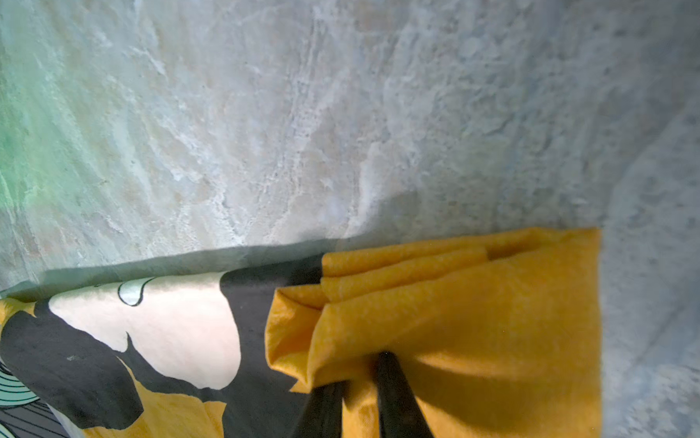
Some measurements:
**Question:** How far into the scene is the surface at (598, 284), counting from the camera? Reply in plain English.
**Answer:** The surface at (598, 284) is at a depth of 7.0 centimetres.

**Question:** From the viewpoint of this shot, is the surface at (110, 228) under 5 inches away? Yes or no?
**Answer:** No.

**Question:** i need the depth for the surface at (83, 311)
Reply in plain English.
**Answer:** From where the picture was taken, the surface at (83, 311) is about 18.1 centimetres away.

